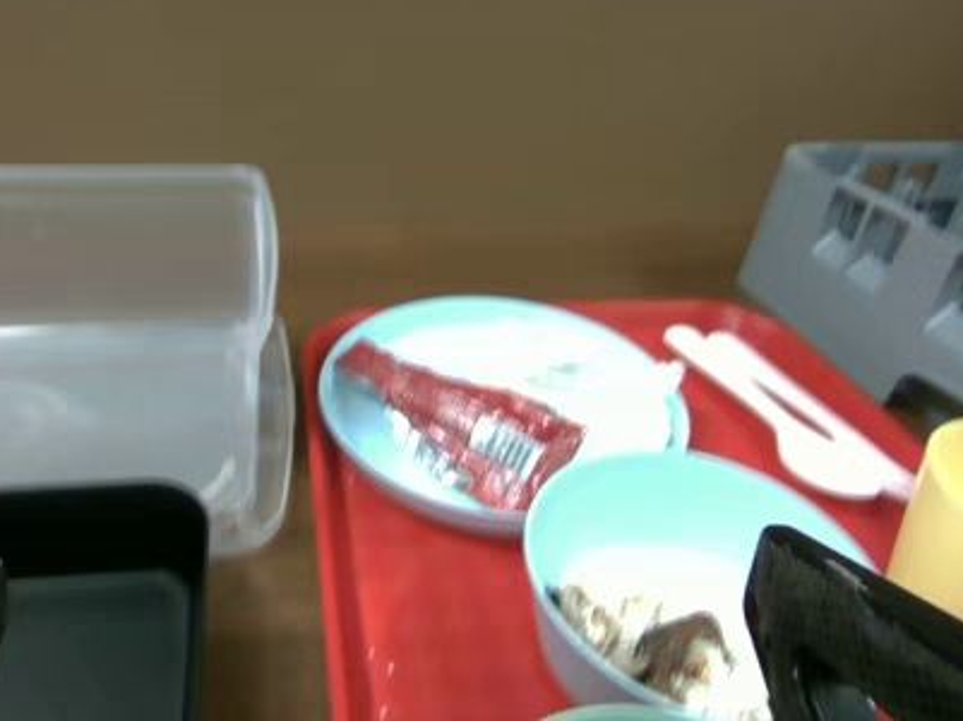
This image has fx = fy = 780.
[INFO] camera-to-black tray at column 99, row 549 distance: 30.4 cm
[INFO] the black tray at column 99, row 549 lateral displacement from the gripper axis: left: 10.8 cm
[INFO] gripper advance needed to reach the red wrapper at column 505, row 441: 21.6 cm
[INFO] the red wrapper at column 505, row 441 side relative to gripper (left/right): right
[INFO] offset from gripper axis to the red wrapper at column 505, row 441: right: 5.9 cm, down: 14.5 cm
